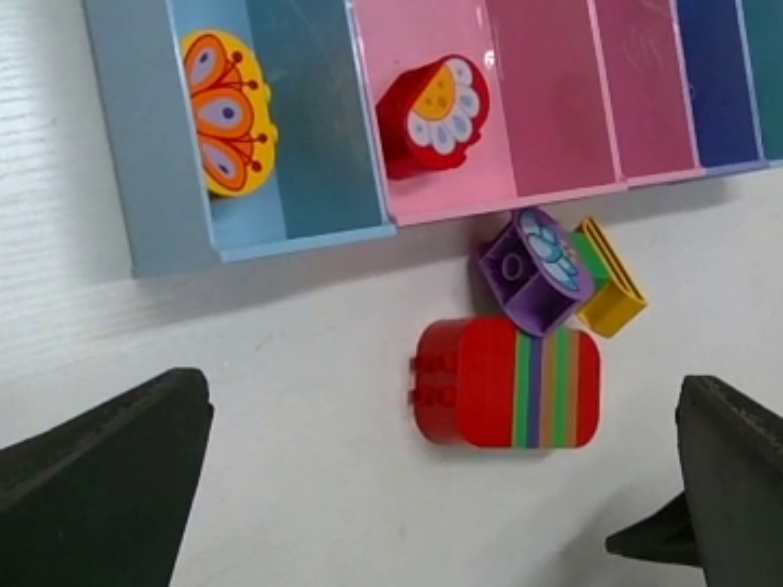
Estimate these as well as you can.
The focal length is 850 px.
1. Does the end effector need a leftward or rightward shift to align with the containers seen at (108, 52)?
left
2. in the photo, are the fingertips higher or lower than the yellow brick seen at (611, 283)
lower
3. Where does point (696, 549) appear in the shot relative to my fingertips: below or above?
below
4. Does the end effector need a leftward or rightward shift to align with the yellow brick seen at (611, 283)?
right
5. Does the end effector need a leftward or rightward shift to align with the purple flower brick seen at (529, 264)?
right
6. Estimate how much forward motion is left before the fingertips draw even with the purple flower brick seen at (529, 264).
roughly 19.9 cm
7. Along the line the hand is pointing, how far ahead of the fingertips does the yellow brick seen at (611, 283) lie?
roughly 20.9 cm
